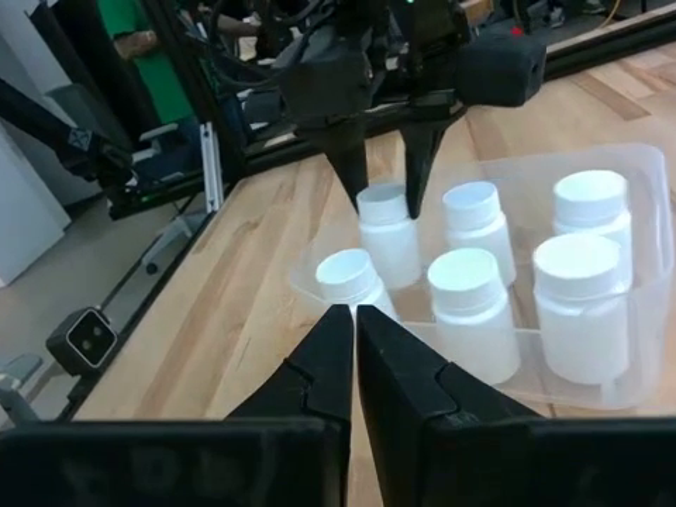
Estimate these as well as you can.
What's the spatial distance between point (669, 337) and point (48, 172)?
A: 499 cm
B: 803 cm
A

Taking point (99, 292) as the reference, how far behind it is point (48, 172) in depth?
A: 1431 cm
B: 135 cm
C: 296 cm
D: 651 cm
B

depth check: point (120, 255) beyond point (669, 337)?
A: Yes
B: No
A

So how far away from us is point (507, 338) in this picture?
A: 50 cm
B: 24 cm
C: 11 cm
B

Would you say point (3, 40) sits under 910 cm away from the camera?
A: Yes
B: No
A

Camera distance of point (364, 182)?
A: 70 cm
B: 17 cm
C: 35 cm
C

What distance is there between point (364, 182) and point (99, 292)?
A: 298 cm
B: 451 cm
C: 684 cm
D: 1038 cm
A

